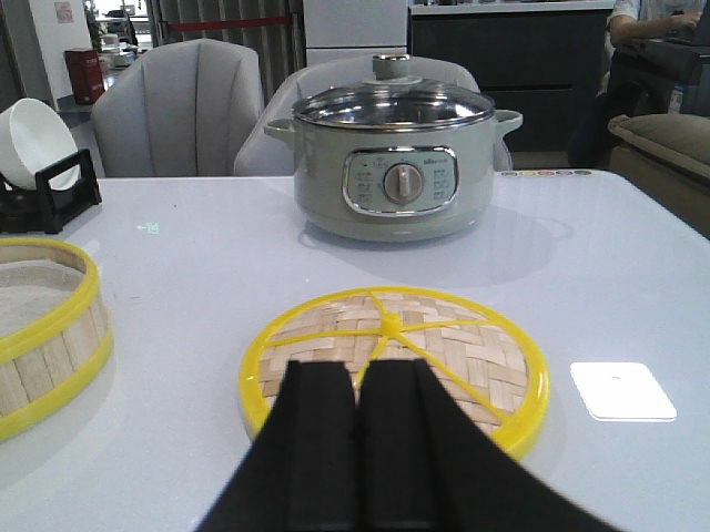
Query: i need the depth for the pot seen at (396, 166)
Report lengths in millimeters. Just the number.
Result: 554
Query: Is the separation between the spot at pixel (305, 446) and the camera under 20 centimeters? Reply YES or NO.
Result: YES
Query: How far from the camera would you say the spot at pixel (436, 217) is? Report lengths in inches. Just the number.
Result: 23.0
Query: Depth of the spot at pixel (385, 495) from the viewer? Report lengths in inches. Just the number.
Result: 3.1
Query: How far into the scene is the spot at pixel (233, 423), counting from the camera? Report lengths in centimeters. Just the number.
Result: 37.2
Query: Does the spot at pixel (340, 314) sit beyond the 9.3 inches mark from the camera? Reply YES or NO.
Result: YES
